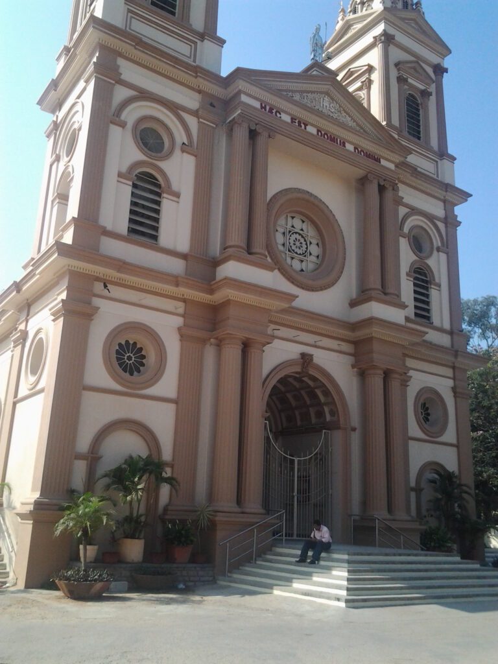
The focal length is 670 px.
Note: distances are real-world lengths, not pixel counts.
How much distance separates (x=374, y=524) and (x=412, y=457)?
3631 mm

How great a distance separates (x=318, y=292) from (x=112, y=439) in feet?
27.3

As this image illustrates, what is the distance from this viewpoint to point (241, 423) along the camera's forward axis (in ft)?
57.5

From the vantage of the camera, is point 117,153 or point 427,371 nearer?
point 117,153

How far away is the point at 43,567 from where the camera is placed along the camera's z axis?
1412cm

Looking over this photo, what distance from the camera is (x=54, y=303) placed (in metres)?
17.1

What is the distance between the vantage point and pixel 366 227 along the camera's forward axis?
22234 mm

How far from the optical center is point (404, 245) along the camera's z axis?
24.3m

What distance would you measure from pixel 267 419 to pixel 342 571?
31.5ft

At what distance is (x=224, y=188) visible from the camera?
19.7 metres

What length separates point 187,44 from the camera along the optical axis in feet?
67.7

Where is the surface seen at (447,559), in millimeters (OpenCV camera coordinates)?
(4933, 5659, 16797)

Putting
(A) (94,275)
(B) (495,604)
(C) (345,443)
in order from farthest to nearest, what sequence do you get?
(C) (345,443), (A) (94,275), (B) (495,604)

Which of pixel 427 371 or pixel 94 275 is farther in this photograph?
pixel 427 371

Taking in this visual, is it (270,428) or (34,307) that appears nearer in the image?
(34,307)

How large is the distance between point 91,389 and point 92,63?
9.02m

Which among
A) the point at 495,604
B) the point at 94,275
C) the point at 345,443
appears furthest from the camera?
the point at 345,443

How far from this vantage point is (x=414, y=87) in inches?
1082

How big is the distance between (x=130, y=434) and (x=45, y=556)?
3414mm

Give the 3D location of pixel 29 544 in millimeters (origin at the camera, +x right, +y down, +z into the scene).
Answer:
(-4591, 4442, 14109)

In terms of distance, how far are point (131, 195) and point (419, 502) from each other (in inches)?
513

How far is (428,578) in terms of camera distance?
15.3 meters

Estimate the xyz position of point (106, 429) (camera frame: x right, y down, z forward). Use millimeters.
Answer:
(-3358, 2302, 15914)
